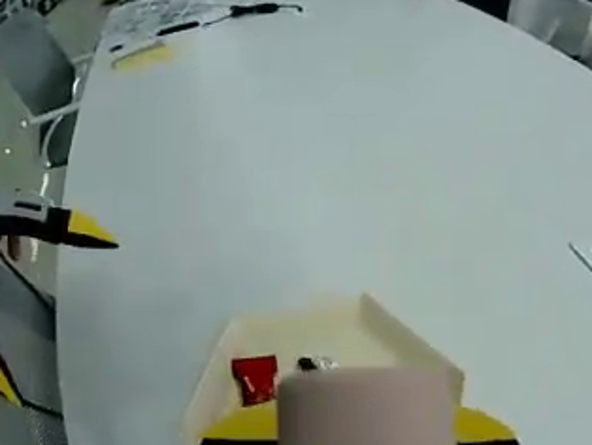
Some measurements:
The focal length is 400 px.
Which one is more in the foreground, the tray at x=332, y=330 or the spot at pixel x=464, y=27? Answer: the tray at x=332, y=330
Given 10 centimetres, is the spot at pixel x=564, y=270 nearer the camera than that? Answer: no
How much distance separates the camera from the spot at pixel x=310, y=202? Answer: ~47.0 centimetres
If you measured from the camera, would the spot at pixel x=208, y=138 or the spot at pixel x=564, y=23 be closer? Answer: the spot at pixel x=208, y=138
